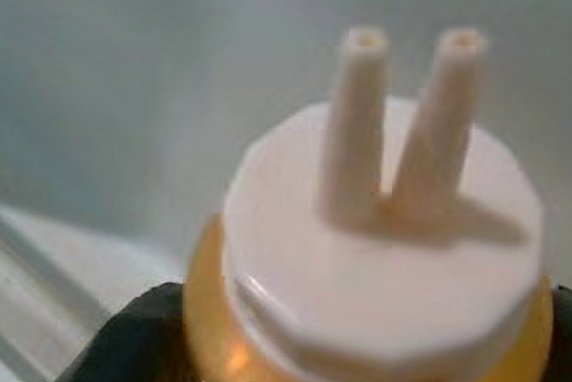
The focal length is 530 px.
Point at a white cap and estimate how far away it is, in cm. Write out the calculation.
Position in the image: (391, 295)
Edges: (223, 215), (542, 215)
Span in the image = 542 - 223 = 319 px
Real span ~ 3.8 cm
Depth = focal length * real span / span in the image = 530 * 3.8 / 319 = 6.3 cm
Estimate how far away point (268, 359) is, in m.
0.06
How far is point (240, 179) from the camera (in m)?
0.06
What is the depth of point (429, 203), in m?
0.06
